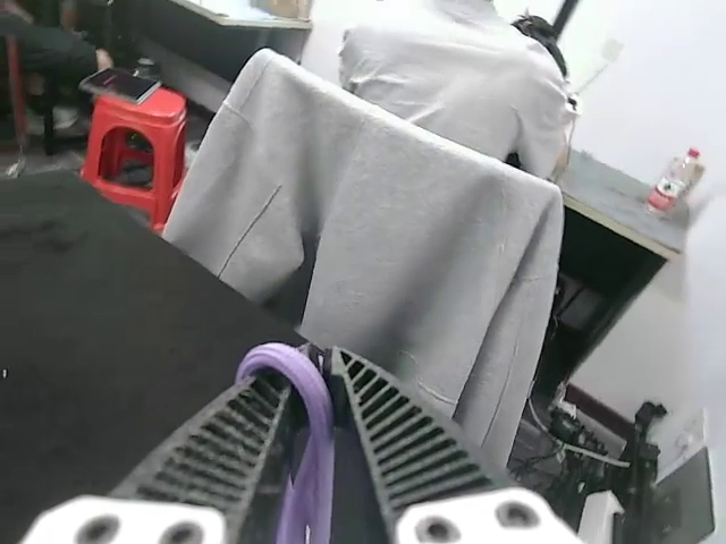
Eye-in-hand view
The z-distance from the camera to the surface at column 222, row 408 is 0.10m.
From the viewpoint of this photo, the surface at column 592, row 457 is 1.44m away.
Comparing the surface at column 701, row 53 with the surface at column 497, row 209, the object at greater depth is the surface at column 701, row 53.
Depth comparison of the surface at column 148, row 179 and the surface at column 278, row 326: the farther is the surface at column 148, row 179.
